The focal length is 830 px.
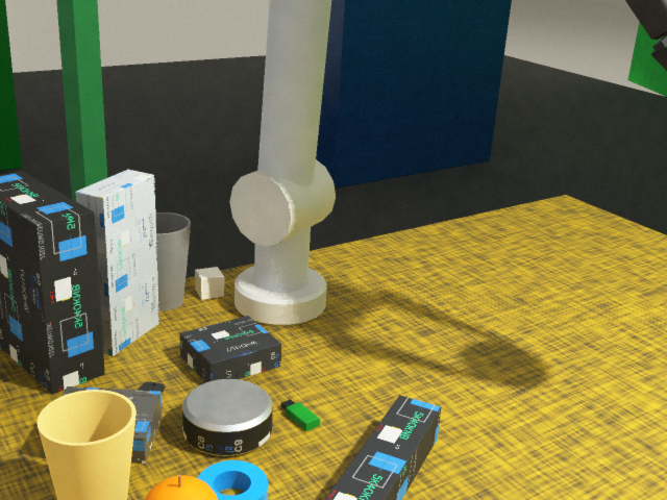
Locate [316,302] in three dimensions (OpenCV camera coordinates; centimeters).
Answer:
(-2.1, 6.4, 100.2)

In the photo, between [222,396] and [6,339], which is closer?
[222,396]

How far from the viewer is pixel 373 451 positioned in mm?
720

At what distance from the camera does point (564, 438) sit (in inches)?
32.22

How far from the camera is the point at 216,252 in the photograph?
8.977ft

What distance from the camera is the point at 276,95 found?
0.903 metres

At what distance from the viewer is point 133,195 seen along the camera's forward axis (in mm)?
882

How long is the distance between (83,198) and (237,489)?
0.336 m

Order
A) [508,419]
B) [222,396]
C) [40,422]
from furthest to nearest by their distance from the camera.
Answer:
[508,419] > [222,396] > [40,422]

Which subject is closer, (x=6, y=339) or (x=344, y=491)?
(x=344, y=491)

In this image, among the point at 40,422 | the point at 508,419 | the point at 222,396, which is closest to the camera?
the point at 40,422

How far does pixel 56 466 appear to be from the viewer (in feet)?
2.098

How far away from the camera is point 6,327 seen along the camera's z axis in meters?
0.884

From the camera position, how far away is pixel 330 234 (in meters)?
2.929

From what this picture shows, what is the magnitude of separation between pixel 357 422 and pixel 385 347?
6.06 inches

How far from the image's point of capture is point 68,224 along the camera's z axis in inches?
30.98

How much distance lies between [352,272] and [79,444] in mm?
576

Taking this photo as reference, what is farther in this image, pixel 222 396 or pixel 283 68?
pixel 283 68

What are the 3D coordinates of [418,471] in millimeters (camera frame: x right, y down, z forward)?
(78, 202, 757)

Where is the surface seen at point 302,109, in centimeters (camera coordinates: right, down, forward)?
(-3.4, -15.4, 90.8)

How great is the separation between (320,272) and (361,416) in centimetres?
33.7

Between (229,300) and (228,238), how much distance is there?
71.79 inches

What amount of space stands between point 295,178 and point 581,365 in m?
0.390
